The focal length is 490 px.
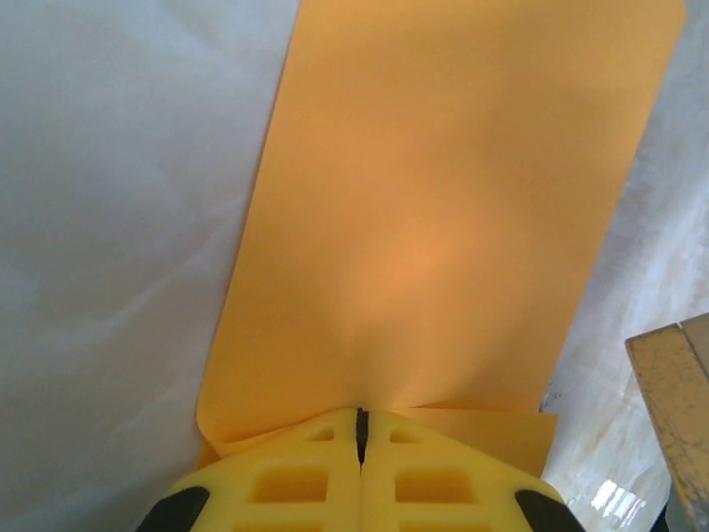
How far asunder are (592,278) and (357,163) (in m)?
0.105

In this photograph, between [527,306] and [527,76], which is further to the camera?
[527,306]

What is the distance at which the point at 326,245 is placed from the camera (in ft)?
0.253

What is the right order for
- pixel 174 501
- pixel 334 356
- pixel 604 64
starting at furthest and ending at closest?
pixel 604 64 > pixel 334 356 > pixel 174 501

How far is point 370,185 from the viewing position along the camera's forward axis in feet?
0.259

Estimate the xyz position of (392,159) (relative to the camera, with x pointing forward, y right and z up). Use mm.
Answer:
(80, 6, 17)

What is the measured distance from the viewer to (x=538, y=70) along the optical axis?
0.315ft

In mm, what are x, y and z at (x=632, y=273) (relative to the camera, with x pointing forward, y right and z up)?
(172, 98, -3)

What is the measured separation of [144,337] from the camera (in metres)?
0.063

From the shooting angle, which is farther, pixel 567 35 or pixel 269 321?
pixel 567 35

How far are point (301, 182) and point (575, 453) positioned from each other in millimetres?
166

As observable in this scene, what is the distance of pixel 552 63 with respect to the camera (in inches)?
3.86

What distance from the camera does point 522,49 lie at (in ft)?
0.300

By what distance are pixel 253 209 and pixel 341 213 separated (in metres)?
0.015

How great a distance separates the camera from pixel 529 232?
4.35 inches

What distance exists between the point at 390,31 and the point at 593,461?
0.637ft

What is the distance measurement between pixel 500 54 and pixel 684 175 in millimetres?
133

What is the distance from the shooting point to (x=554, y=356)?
13.5 cm

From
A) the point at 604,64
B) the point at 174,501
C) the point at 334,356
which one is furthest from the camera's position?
the point at 604,64

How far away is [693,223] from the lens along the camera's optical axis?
203mm

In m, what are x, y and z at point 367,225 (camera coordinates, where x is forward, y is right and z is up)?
(0.081, 0.002, 0.007)

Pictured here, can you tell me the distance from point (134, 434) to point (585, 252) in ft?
0.370

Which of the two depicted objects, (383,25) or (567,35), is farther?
(567,35)
